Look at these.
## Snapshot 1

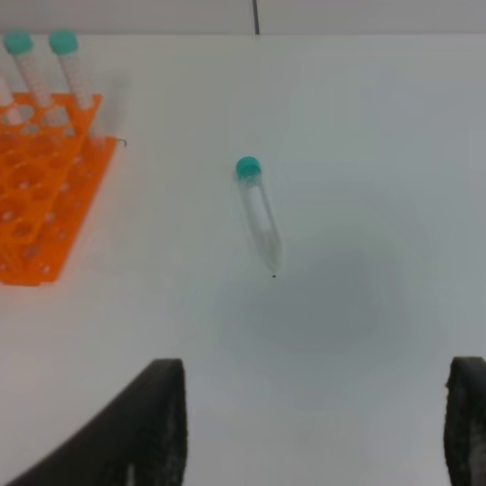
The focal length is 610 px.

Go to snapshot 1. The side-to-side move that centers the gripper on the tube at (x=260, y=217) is 2 cm left.
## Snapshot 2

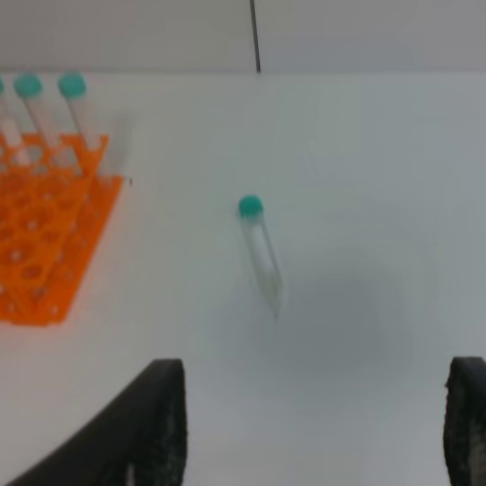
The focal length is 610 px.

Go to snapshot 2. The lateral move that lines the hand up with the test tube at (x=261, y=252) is 2 cm left.
